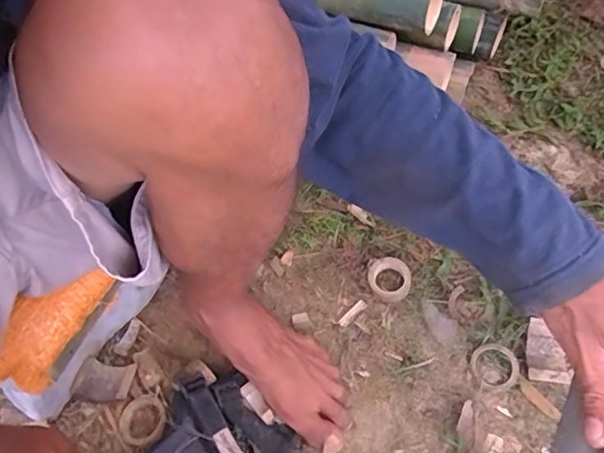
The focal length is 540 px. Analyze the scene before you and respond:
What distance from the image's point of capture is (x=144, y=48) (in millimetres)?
203

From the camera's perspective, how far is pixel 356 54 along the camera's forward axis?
0.392 metres

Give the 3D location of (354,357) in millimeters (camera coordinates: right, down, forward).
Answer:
(64, 159, 657)

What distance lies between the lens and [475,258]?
1.468ft

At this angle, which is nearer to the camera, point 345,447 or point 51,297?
point 51,297

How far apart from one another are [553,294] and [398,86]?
0.187m

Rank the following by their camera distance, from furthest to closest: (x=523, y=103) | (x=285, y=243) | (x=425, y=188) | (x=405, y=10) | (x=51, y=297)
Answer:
(x=523, y=103) → (x=285, y=243) → (x=405, y=10) → (x=51, y=297) → (x=425, y=188)

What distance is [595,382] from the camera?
14.46 inches

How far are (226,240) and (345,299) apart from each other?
1.244 feet

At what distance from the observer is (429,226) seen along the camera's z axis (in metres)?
0.457

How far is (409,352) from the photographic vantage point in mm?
652

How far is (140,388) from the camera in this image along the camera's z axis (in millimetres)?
633

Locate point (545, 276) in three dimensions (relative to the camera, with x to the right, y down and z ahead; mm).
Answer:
(172, 35, 381)

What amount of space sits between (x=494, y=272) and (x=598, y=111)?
511mm

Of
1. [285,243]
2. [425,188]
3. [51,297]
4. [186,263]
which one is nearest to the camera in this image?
[186,263]

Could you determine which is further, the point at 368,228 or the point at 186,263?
the point at 368,228

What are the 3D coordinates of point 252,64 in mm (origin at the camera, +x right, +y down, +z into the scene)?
(-20, -66, 219)

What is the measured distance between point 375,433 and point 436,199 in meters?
0.312

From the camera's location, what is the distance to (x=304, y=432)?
0.589 metres

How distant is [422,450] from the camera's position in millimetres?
584

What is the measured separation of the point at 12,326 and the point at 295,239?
36.0 cm

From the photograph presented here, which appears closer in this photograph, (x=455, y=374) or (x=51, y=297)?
(x=51, y=297)

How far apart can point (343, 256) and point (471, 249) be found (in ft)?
0.961
